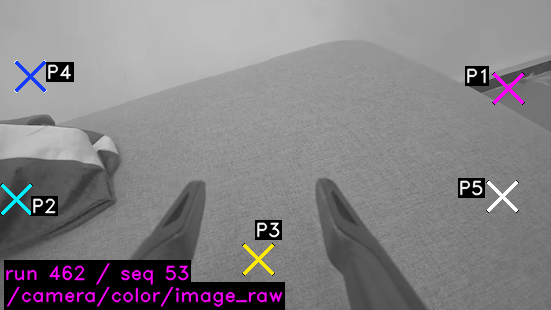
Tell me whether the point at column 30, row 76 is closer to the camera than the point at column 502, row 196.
no
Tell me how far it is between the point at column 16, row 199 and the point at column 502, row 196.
14.8 in
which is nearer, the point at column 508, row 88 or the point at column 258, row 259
the point at column 258, row 259
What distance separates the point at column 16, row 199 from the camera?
8.3 in
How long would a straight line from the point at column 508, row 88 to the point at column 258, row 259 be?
40.6 in
